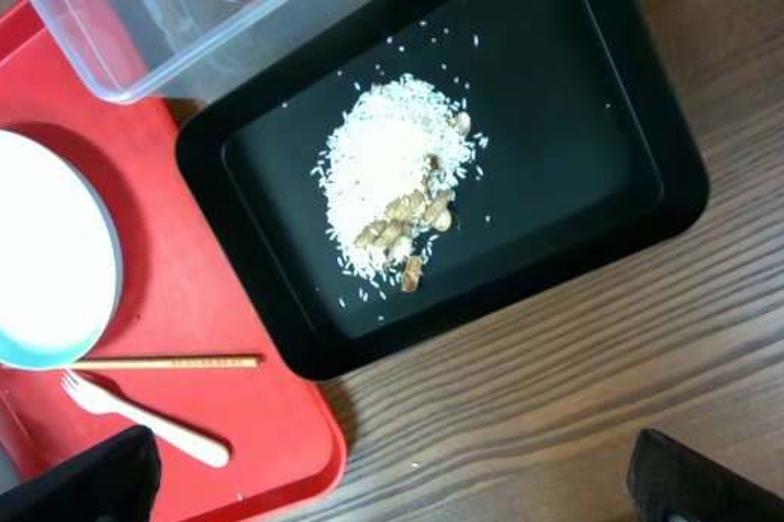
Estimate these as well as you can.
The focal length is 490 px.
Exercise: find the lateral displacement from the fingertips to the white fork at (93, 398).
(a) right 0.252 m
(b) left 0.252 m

b

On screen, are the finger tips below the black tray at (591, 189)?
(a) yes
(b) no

a

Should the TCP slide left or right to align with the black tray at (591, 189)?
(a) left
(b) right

b

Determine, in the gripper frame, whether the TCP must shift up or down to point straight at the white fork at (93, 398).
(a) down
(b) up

a

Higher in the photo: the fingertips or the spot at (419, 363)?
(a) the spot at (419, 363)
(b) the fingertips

a

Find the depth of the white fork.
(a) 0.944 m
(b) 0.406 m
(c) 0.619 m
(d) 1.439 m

b

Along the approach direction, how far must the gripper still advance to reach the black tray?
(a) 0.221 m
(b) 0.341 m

a

